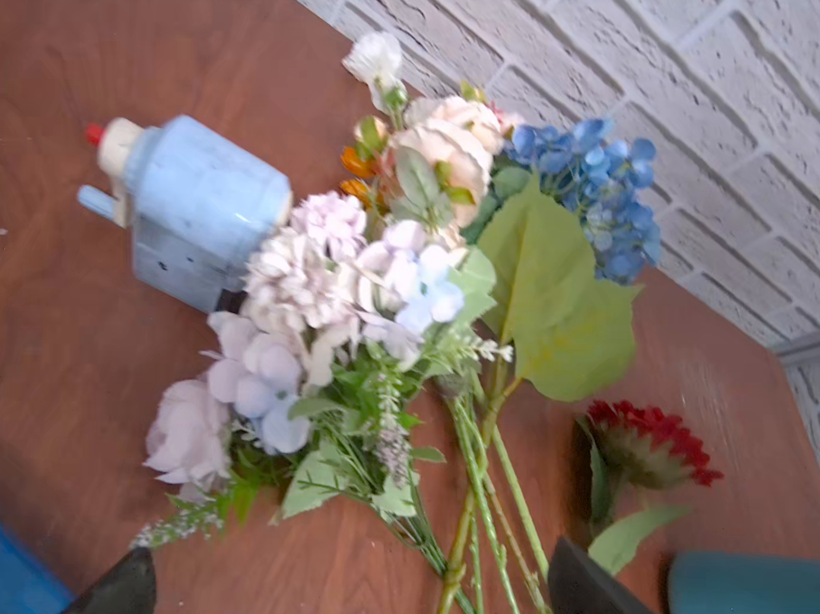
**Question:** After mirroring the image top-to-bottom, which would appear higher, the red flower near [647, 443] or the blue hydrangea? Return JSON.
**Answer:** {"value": "the red flower"}

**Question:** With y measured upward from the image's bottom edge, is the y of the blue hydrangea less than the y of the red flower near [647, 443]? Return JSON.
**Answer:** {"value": "no"}

